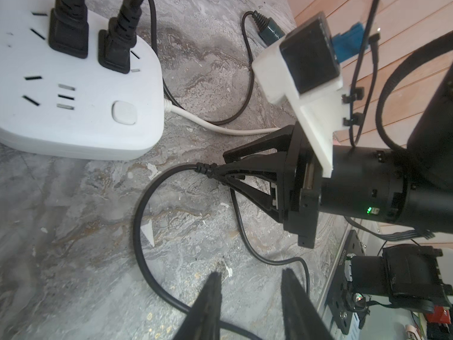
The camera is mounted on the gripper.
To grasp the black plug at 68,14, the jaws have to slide left.
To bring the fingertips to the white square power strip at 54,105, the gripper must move 11.4 centimetres left, 6.4 centimetres up and 5.6 centimetres forward.
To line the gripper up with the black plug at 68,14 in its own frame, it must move 10.8 centimetres up.
